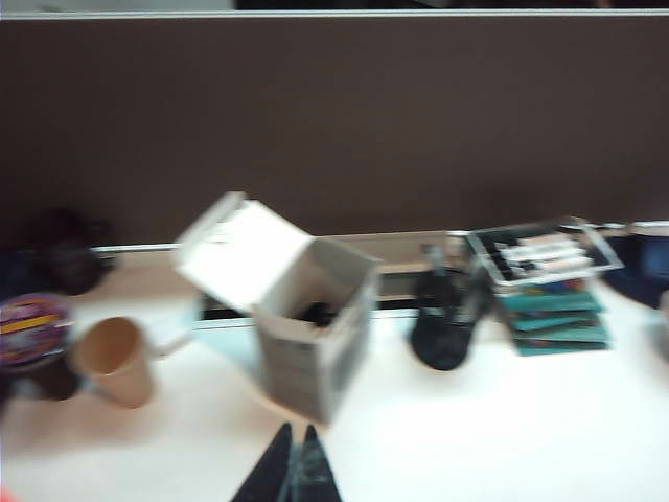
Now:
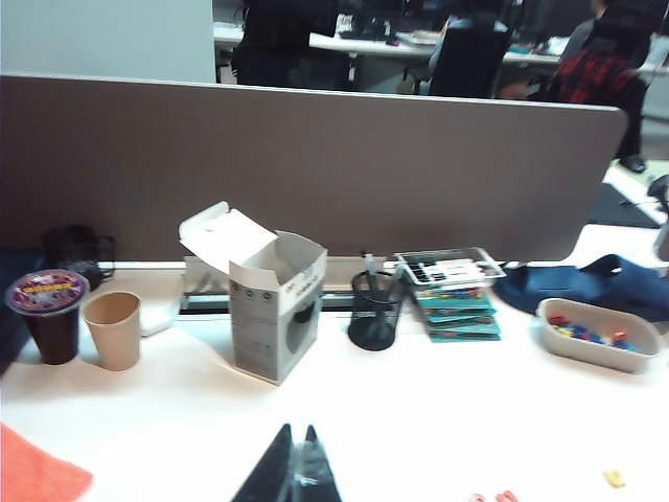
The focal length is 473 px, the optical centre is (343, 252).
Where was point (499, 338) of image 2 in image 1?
[606, 346]
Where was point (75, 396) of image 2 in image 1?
[82, 449]
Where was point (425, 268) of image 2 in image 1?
[509, 251]
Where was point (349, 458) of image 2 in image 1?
out of view
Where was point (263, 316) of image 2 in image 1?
[300, 366]
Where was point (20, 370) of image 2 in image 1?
[19, 415]
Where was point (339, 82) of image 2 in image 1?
out of view
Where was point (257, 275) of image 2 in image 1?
[288, 325]
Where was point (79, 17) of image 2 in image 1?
out of view
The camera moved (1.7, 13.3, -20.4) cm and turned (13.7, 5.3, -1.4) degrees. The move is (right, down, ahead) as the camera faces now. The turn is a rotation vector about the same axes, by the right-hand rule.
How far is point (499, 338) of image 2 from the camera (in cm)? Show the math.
Match in image 1: (606, 346)
Lens distortion: small
Without the rotation = (606, 346) rotated by (-13.7, -5.3, 1.4) degrees = (566, 471)
Shift in y = 471 - 338 = 133 px
Pixels from centre = 471 - 252 = 219 px
Depth = (focal length × move down - pixels from centre × move ahead) / shift = (473 × 13.3 - 219 × (-20.4)) / 133 = (6290.9 - (-4467.6)) / 133 = 10758.5 / 133 = 80.9 cm
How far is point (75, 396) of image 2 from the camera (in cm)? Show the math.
Match in image 1: (82, 449)
Lens distortion: small
Without the rotation = (82, 449) rotated by (-13.7, -5.3, 1.4) degrees = (-32, 610)
Shift in y = 610 - 396 = 214 px
Pixels from centre = 610 - 252 = 358 px
Depth = (focal length × move down - pixels from centre × move ahead) / shift = (473 × 13.3 - 358 × (-20.4)) / 214 = (6290.9 - (-7303.2)) / 214 = 13594.1 / 214 = 63.5 cm
